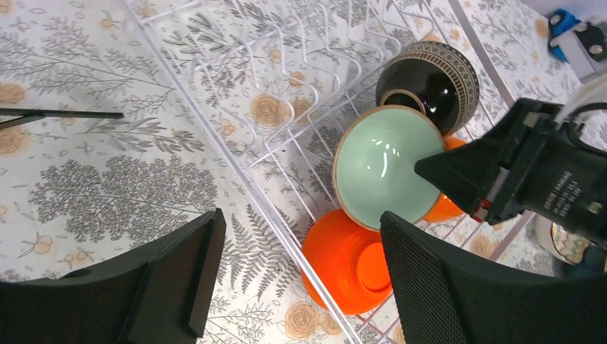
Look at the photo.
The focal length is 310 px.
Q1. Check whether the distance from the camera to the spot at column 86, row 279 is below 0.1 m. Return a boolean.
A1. true

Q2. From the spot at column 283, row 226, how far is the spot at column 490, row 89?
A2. ~0.418 m

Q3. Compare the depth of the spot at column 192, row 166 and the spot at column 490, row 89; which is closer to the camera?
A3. the spot at column 192, row 166

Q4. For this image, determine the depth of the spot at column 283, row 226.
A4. ~0.342 m

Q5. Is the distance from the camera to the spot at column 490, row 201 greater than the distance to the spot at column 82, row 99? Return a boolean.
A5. false

